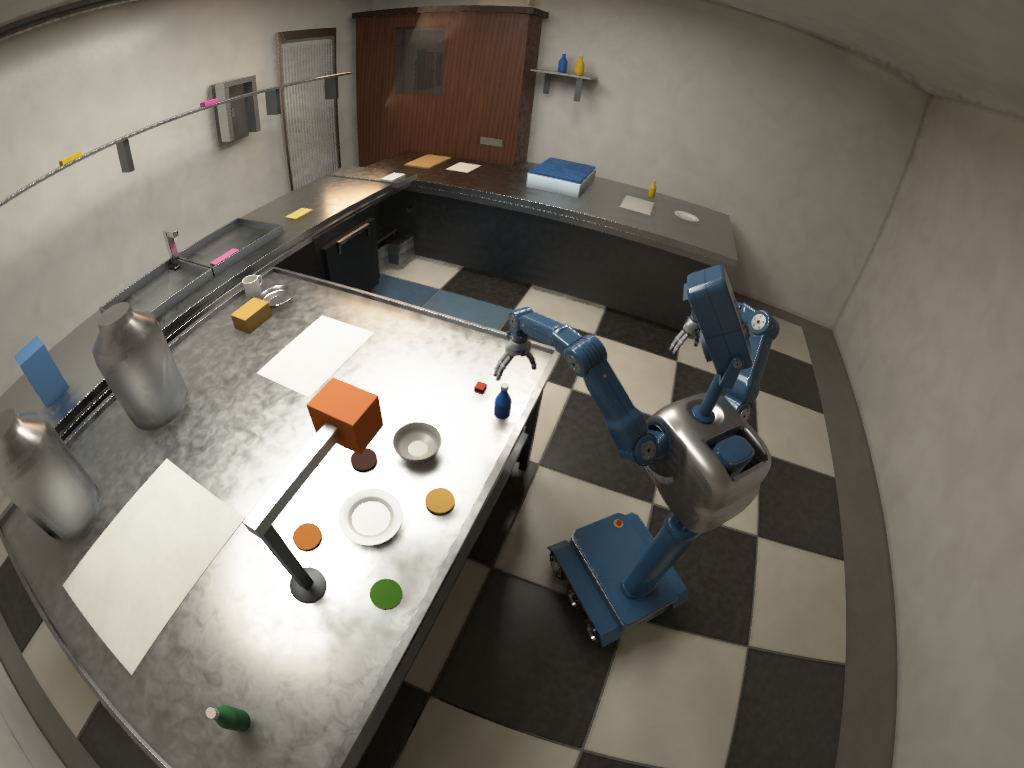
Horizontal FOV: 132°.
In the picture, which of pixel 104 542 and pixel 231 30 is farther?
pixel 231 30

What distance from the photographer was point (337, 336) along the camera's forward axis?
2043 mm

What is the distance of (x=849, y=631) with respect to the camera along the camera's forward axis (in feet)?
6.108

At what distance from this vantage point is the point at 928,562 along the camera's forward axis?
1.789 m

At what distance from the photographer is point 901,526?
2.217 meters

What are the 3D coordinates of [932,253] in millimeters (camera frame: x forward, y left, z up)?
(2456, -3584, 1112)

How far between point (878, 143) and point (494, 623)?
5.272 metres

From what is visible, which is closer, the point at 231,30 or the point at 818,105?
the point at 231,30

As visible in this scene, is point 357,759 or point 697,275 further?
point 357,759

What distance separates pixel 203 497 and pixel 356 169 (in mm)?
3586

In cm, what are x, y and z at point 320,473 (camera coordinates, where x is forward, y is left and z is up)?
(148.3, 69.3, -32.4)

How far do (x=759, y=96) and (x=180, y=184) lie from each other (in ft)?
17.770

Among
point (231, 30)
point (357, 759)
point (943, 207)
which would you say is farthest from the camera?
point (231, 30)

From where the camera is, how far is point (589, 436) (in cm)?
288.4

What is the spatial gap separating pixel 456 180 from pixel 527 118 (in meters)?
1.196

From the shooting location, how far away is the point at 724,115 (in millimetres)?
3494

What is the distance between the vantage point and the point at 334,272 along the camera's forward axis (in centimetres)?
314.0

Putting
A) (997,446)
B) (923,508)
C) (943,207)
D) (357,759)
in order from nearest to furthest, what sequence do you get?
(357,759)
(997,446)
(923,508)
(943,207)

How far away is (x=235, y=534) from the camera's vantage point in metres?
1.252

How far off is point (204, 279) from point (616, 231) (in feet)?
10.041

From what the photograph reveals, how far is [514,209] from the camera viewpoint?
3628 mm

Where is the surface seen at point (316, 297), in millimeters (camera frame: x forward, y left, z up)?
(2281, 1090, 482)

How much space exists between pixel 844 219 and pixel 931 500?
3.069 metres
